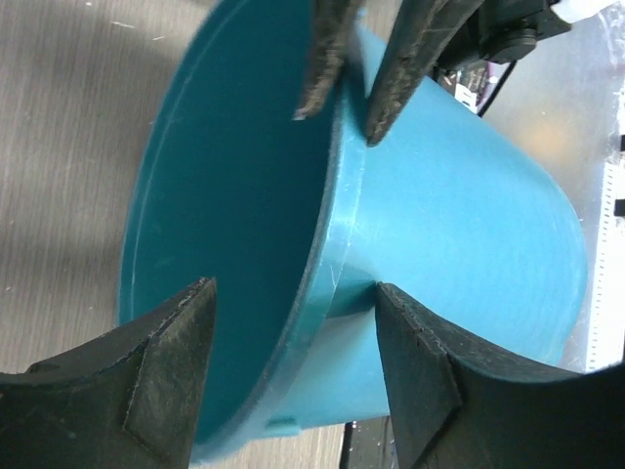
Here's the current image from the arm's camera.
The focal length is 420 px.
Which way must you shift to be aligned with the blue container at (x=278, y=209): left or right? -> left
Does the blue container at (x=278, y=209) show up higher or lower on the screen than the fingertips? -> higher
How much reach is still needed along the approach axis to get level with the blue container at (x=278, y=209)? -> approximately 3.6in
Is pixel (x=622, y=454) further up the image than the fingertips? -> no
